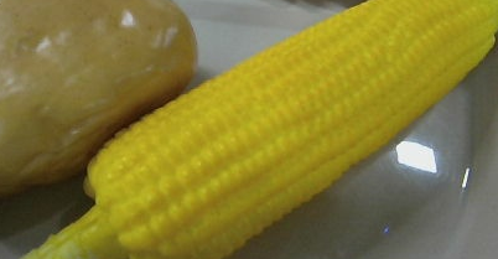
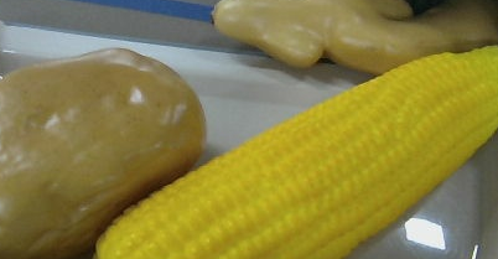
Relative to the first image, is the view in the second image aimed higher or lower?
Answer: higher
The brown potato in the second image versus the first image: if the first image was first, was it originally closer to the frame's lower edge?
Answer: no
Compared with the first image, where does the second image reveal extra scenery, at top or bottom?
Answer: top
